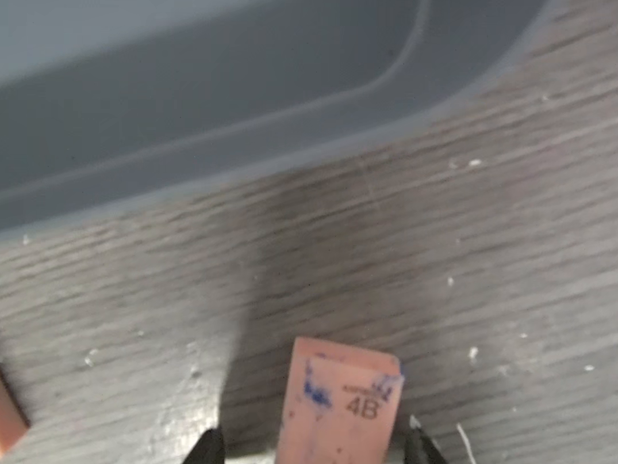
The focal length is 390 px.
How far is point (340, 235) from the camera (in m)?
0.09
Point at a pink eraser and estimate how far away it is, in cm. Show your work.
Pixel: (345, 380)
Endpoints: (280, 434), (384, 456)
Size in the image = sqrt((384 - 280)^2 + (456 - 434)^2) = 106 px
Real size: about 2.3 cm
Distance = focal length * real size / size in the image = 390 * 2.3 / 106 = 8.5 cm
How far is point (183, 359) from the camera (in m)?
0.10
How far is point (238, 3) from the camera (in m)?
0.08
